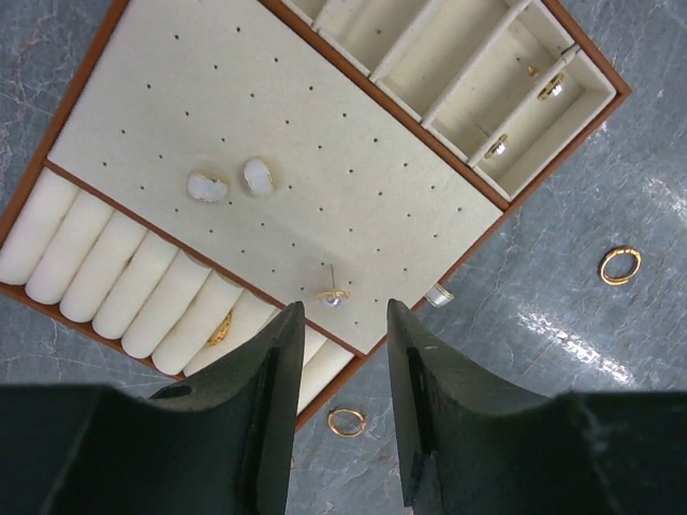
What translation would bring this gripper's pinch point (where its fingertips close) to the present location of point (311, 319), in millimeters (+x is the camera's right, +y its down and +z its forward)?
(-15, 8, 36)

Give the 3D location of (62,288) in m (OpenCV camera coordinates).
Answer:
(-0.120, 0.012, 0.174)

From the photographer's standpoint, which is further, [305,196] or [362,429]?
[362,429]

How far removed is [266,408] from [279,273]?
9.6cm

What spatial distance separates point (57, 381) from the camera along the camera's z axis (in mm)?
218

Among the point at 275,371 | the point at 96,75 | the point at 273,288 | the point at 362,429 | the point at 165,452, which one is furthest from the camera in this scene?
the point at 362,429

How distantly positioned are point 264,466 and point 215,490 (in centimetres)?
2.2

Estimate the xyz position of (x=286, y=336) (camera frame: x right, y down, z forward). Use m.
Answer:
(-0.017, 0.020, 0.110)

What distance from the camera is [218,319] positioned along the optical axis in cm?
18.1

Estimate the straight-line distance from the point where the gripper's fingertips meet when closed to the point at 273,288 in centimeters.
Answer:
4.2

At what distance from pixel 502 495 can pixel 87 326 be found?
0.187 m

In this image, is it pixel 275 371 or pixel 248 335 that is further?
pixel 248 335

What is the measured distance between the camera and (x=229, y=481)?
6.2 centimetres

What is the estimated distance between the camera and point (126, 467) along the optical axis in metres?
0.038

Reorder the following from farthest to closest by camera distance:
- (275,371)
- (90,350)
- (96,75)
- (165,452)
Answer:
(90,350)
(96,75)
(275,371)
(165,452)

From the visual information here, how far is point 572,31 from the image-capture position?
142 mm

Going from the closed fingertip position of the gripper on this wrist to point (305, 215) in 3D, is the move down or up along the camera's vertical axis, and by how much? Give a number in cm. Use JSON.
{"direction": "up", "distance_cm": 3.6}

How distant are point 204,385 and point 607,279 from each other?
0.687 ft

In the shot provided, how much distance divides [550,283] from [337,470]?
170mm

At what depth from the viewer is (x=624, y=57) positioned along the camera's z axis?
169 millimetres

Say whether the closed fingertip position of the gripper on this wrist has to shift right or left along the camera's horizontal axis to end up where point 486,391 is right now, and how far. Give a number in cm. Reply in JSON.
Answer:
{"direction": "right", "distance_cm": 2.6}

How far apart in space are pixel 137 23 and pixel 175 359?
13.3 cm

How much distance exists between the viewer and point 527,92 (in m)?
0.163

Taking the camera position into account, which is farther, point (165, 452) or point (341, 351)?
point (341, 351)

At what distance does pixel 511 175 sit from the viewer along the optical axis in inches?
6.88

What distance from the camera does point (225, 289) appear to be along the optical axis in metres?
0.175

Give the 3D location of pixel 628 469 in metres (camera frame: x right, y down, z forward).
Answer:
(0.021, 0.016, 0.031)
